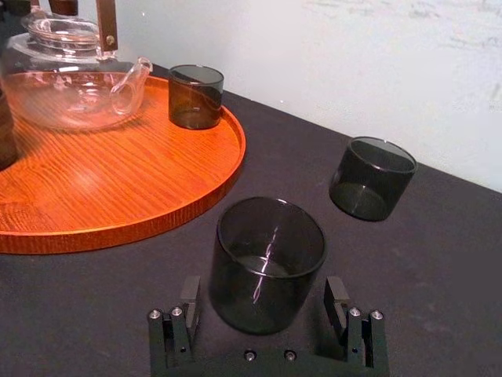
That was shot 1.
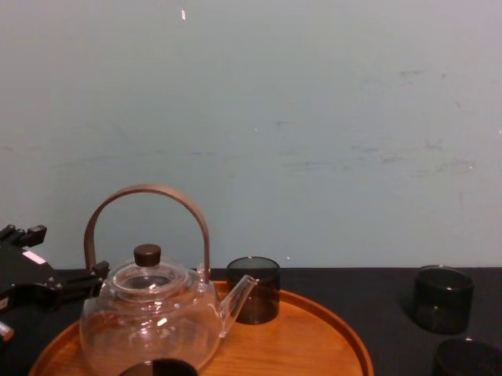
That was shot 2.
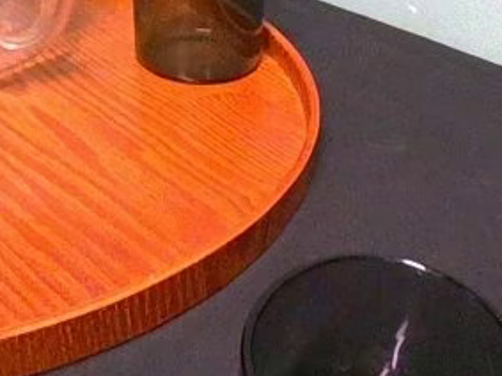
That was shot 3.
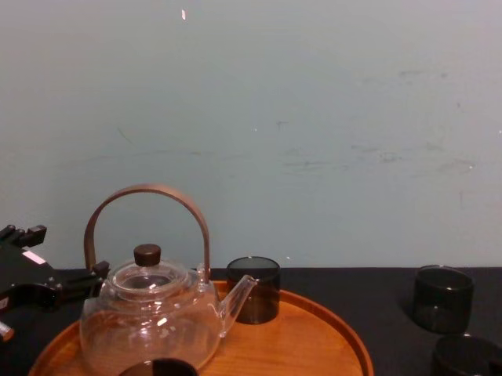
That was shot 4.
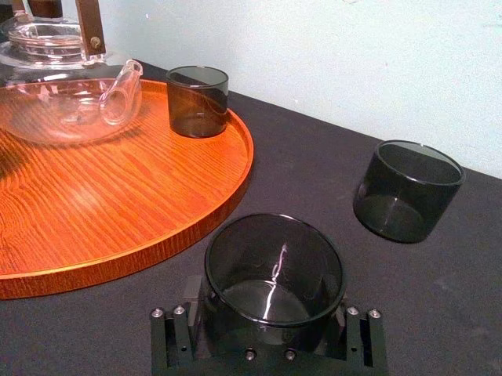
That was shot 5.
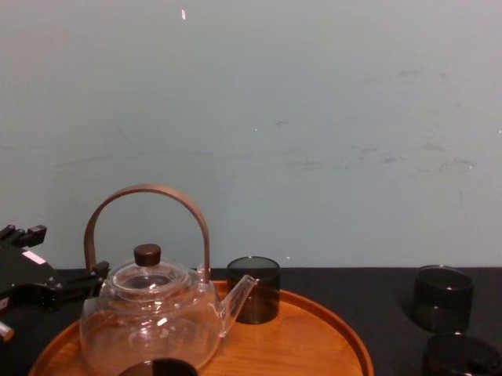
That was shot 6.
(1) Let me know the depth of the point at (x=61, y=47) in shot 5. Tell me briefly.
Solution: 26.7 cm.
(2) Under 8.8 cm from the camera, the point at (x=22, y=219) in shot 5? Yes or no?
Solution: no
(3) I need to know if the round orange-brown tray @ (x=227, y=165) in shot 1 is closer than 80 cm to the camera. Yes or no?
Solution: yes
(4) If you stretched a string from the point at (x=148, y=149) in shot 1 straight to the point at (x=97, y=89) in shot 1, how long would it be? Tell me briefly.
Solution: Roughly 7.7 cm in a straight line.
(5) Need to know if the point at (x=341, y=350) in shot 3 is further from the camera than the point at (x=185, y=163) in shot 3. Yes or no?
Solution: no
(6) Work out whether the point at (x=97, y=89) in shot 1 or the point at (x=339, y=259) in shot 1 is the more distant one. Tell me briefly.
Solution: I'd go with the point at (x=97, y=89) in shot 1.
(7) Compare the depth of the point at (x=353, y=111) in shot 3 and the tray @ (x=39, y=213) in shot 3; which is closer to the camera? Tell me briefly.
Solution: Going with the tray @ (x=39, y=213) in shot 3.
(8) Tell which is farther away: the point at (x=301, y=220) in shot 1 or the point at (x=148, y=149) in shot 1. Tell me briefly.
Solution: The point at (x=148, y=149) in shot 1 lies farther out.
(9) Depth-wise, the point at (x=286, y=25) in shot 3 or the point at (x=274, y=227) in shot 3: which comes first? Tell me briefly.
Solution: Closer: the point at (x=274, y=227) in shot 3
